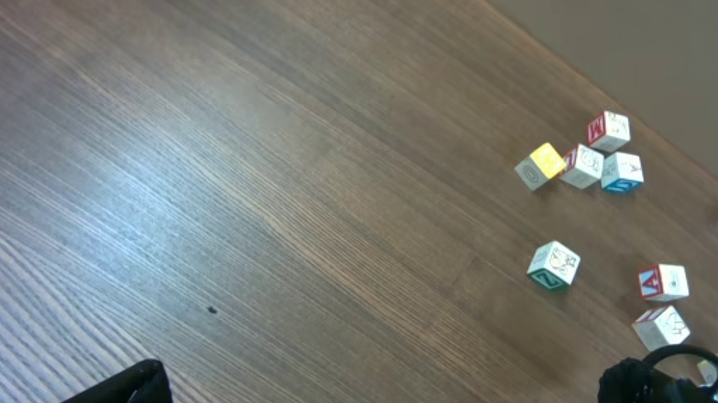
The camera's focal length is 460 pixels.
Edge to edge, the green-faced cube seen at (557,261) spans thirty-nine millimetres.
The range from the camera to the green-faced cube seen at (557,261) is four hundred five millimetres.
